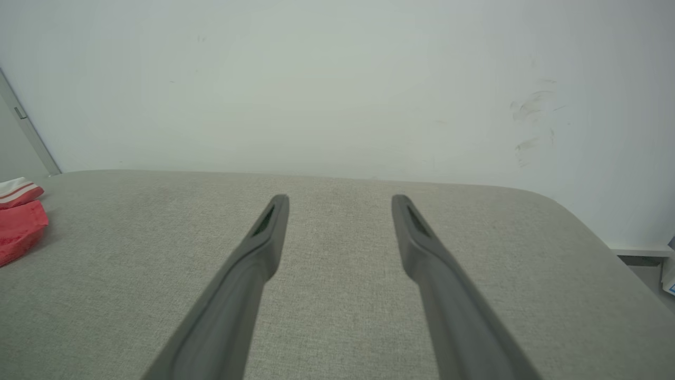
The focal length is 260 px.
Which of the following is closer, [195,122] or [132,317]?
[132,317]

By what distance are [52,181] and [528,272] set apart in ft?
2.878

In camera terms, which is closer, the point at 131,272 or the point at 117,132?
the point at 131,272

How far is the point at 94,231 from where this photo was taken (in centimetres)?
35.7

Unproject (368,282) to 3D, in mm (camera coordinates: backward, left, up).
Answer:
(-278, -35, -103)

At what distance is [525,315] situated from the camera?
0.808ft

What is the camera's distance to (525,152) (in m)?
0.599

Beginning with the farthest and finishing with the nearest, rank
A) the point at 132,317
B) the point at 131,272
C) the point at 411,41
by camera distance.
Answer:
1. the point at 411,41
2. the point at 131,272
3. the point at 132,317

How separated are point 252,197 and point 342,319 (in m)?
0.264

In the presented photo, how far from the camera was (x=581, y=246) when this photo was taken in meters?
0.336

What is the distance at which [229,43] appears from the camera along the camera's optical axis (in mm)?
564

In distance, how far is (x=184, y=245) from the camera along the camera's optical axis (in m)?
0.329

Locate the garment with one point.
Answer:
(18, 224)

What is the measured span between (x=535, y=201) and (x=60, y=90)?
1.177 metres

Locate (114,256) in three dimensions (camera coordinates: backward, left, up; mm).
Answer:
(-314, 278, -88)

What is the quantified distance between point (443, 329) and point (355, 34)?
0.582 metres

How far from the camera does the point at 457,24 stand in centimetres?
49.6

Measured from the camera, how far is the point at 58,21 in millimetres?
580
